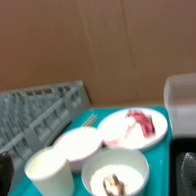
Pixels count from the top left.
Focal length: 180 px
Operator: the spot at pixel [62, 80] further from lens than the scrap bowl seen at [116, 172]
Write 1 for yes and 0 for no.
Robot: 1
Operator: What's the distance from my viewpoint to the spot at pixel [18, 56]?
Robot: 31.7 in.
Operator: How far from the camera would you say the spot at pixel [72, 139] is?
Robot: Approximately 18.3 in.
